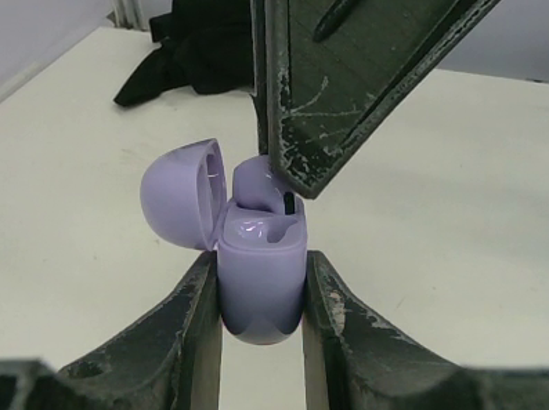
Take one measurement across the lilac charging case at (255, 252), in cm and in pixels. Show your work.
True size ≈ 4.6 cm
Endpoints: (177, 149), (300, 312)
Size in the image = √((300 - 177)² + (312 - 149)²) = 204 px
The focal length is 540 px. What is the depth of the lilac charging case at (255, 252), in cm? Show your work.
Depth = focal length × true size / size in the image = 540 × 4.6 / 204 = 12.2 cm
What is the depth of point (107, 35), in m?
0.848
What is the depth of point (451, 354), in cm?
41.0
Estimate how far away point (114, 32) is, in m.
0.858
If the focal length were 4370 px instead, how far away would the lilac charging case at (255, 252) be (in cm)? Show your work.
Depth = focal length × true size / size in the image = 4370 × 4.6 / 204 = 98.5 cm
